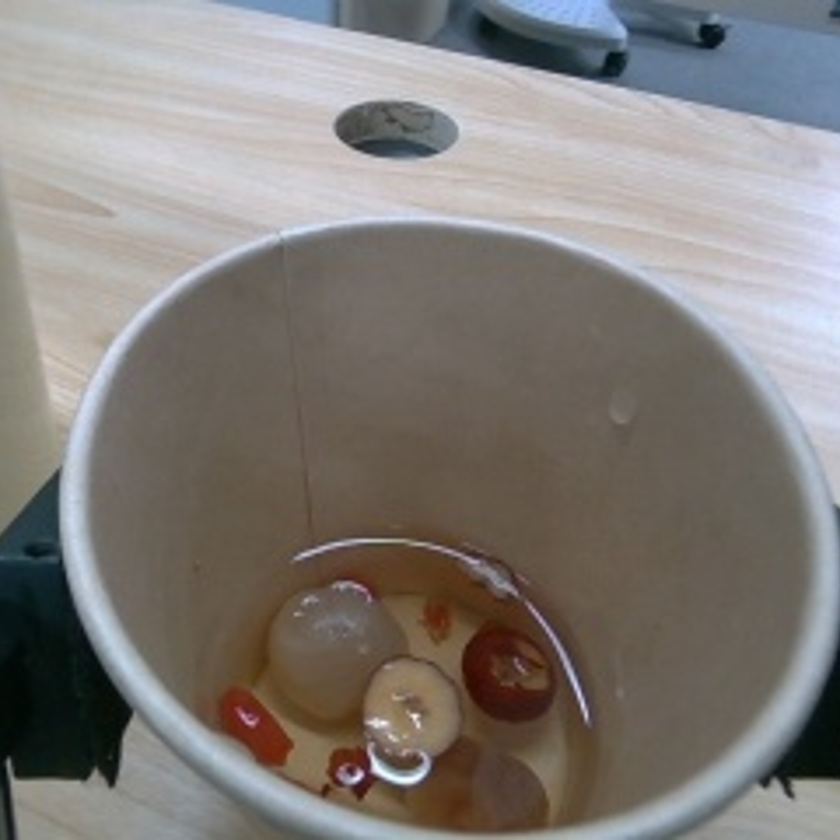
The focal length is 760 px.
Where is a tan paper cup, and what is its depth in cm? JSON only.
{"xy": [397, 376], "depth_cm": 10.9}
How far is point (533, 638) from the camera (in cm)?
12.7
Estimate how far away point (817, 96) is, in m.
1.695
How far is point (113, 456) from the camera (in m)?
0.076
